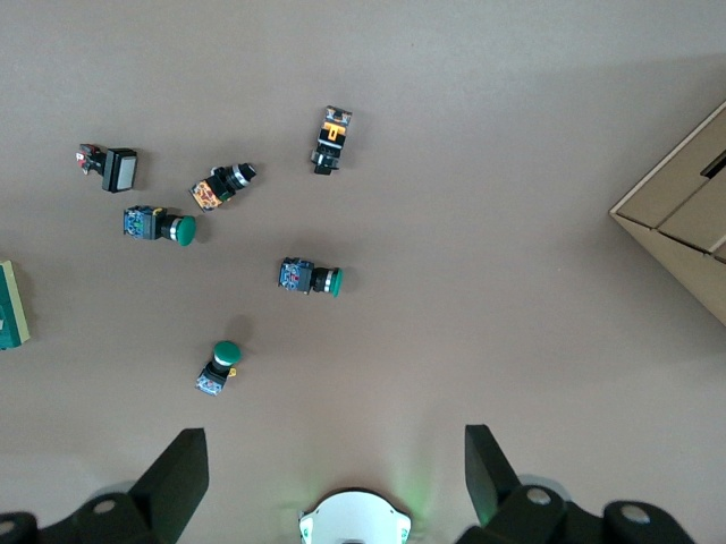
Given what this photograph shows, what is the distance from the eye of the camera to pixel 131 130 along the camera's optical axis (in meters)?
0.518

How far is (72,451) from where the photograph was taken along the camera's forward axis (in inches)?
27.60

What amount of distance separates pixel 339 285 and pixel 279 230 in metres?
0.104

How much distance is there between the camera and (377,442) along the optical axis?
0.689 metres

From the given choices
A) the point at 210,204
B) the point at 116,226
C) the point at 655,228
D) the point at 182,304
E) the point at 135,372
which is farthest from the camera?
the point at 135,372

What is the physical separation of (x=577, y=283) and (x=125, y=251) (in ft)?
1.978

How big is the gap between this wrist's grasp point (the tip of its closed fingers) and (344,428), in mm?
547

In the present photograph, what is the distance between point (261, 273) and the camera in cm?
58.4

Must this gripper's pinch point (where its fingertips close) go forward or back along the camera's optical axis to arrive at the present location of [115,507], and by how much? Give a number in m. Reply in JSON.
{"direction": "back", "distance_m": 0.061}

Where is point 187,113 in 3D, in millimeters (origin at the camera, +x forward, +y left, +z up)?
(511, 208, 187)

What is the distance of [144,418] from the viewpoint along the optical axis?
2.217ft

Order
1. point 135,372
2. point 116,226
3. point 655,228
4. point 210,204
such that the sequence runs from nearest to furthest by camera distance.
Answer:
point 655,228 < point 210,204 < point 116,226 < point 135,372

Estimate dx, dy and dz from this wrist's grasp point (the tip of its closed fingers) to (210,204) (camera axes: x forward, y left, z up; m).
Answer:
(0.360, 0.175, 0.143)

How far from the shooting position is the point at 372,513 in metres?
0.705

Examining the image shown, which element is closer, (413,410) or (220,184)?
(220,184)

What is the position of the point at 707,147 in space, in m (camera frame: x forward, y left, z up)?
(0.478, -0.375, 0.139)

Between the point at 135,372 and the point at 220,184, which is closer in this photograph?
the point at 220,184

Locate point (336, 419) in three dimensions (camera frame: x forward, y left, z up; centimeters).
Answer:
(67.3, 4.5, -22.5)

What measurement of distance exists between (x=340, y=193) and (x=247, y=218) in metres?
0.123

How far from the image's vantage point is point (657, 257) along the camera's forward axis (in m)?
0.553

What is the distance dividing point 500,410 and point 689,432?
0.302 meters

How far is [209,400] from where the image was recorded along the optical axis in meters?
0.661

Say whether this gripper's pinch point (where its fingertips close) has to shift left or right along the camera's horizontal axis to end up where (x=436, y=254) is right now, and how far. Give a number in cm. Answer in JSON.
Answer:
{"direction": "right", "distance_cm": 10.2}

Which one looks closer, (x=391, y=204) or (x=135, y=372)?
(x=391, y=204)

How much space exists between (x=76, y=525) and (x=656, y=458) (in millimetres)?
836

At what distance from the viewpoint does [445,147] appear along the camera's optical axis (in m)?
0.523

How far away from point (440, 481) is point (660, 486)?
0.365 metres
